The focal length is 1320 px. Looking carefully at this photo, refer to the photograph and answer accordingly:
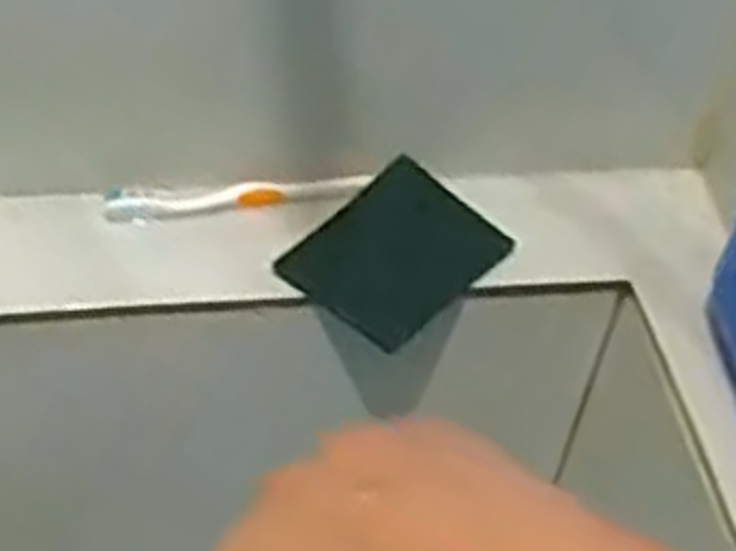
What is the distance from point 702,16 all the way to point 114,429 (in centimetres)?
37.8

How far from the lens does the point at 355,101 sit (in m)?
0.714

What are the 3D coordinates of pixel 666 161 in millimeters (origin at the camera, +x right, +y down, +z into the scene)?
(173, -66, 761)

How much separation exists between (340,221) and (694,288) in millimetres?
187

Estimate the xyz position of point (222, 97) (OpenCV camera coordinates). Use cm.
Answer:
(-7.6, -9.3, 69.3)

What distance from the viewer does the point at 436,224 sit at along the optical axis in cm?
69.8

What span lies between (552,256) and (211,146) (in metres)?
0.193

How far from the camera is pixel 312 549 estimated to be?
1.017 ft

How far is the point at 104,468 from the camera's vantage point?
2.150 feet

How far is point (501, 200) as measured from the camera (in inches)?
28.44

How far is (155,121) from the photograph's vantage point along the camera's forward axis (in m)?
0.694

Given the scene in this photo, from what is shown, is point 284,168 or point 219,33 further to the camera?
point 284,168

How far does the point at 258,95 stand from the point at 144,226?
0.091 metres

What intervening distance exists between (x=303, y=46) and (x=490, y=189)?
132 mm

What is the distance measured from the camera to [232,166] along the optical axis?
2.383 feet

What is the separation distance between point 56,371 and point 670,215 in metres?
0.333

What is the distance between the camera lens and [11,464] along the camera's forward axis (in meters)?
0.646

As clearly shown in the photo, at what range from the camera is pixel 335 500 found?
31.3 cm

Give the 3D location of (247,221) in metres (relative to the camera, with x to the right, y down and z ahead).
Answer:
(-0.063, -0.028, 0.697)
